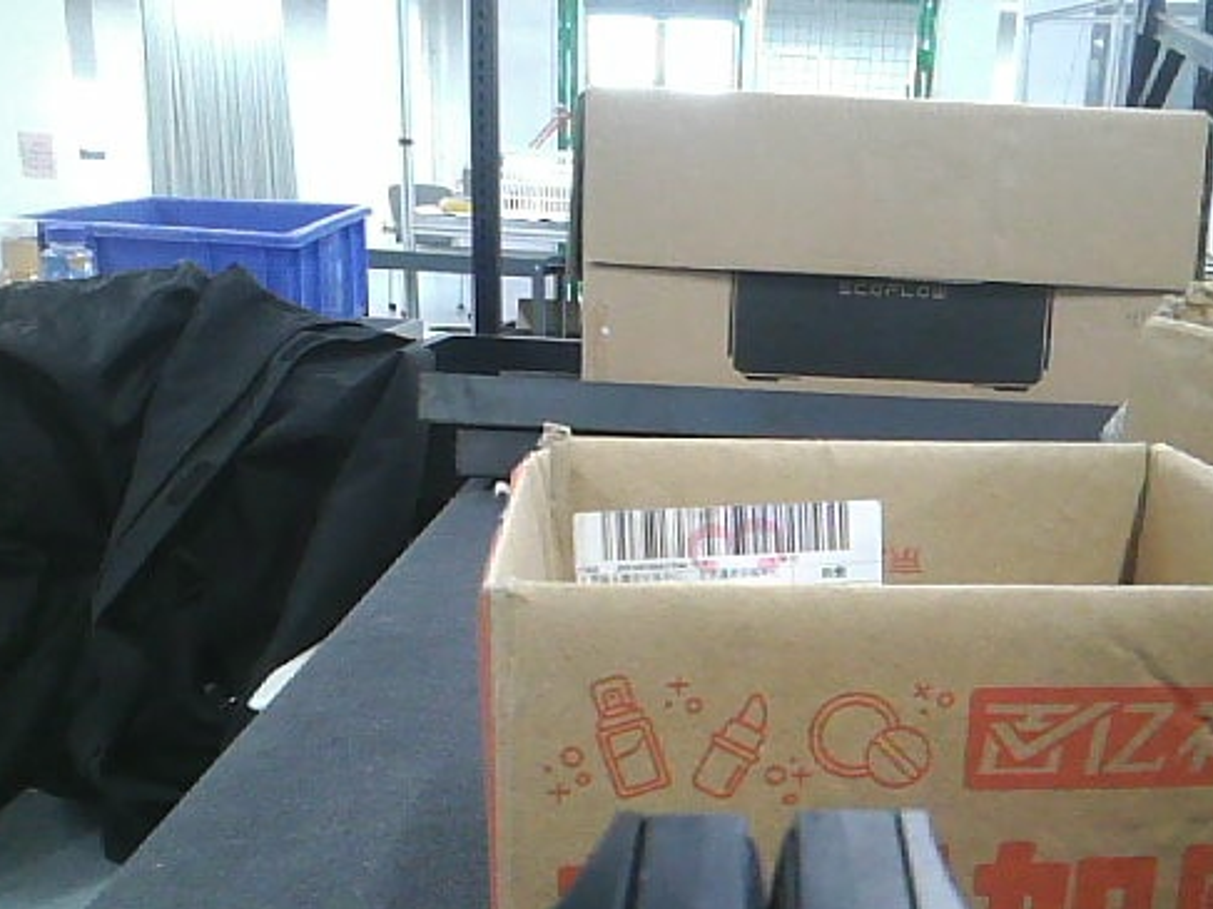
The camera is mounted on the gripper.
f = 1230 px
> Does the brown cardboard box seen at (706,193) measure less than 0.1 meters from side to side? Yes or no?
No
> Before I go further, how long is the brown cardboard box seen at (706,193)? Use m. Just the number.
0.456
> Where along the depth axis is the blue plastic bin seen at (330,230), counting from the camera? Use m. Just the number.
1.428
